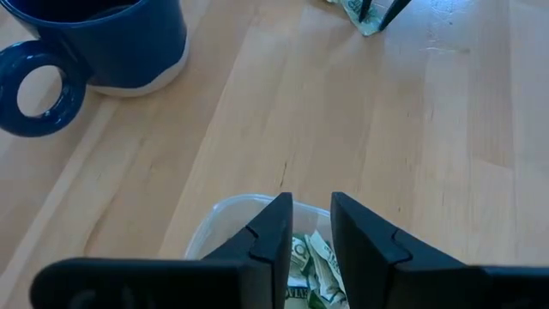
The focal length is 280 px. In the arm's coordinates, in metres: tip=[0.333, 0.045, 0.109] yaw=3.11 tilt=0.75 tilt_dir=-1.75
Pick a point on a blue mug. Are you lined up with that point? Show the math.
Blue mug: pixel (113, 42)
Spot straight below the gripper: (270, 239)
Gap right in the picture ≈ -0.114 m
Gap up in the picture ≈ 0.118 m
Picture right, in the arm's axes = (cos(yaw), sin(yaw)) = (cos(3.11), sin(3.11)) = (-1.000, 0.032)
Picture up, in the arm's axes = (-sin(yaw), cos(yaw)) = (-0.032, -1.000)
Move = gap right · picture right + gap up · picture up = -0.114 · (-1.000, 0.032) + 0.118 · (-0.032, -1.000) = (0.110, -0.122) m
New position = tip + move = (0.333, 0.045) + (0.110, -0.122) = (0.443, -0.077) m
Length of the move = √(0.110² + (-0.122)²) = 0.164 m
Lined up (within 0.02 m)? 0.164 ≥ 0.02, so no
